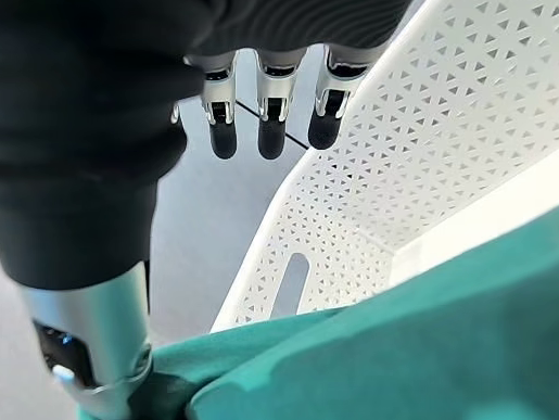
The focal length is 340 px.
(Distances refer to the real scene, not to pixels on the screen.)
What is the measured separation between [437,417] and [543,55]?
9.54 inches

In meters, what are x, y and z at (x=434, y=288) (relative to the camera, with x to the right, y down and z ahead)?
(0.037, 0.019, 0.086)

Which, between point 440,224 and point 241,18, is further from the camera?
point 440,224

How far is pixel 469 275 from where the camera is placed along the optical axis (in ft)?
0.279

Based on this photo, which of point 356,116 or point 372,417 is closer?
point 372,417

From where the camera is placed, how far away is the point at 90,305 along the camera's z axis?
0.066 m

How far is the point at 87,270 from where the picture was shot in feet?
0.202

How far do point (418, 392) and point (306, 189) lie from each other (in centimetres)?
26.0

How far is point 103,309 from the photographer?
0.223ft

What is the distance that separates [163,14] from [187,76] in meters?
0.011

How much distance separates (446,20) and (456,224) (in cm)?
15.3

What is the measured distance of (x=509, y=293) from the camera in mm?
71

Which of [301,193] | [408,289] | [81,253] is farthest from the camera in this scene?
[301,193]

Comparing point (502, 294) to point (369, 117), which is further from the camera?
point (369, 117)

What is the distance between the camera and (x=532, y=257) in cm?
7.7

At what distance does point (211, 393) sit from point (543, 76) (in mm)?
263

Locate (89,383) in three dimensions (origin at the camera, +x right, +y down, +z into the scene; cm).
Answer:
(-4.6, 4.2, 7.5)

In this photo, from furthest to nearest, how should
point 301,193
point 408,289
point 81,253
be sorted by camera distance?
point 301,193 > point 408,289 > point 81,253

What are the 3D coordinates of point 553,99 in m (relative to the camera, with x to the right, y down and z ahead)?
(0.168, -0.068, 0.239)

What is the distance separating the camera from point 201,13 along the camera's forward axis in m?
0.057

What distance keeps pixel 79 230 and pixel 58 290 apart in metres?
0.016

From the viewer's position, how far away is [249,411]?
0.074 metres

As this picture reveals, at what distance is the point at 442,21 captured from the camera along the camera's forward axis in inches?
9.09
